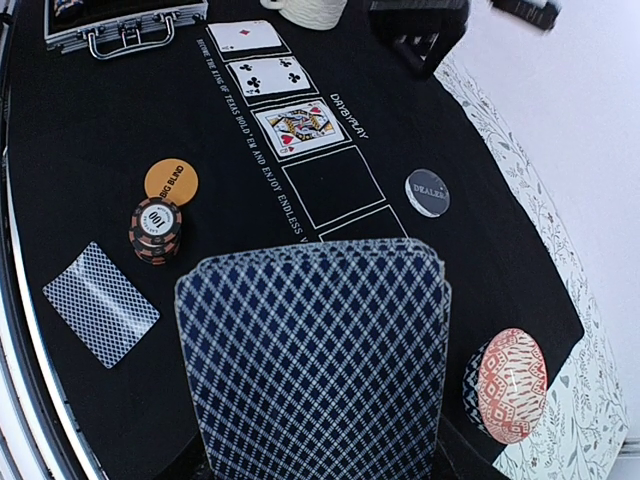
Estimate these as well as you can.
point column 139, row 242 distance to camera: 23 cm.
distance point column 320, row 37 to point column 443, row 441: 50 cm.
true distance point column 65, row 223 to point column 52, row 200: 3 cm.
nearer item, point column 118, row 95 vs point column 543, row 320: Point column 118, row 95.
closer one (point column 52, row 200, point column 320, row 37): Point column 52, row 200.
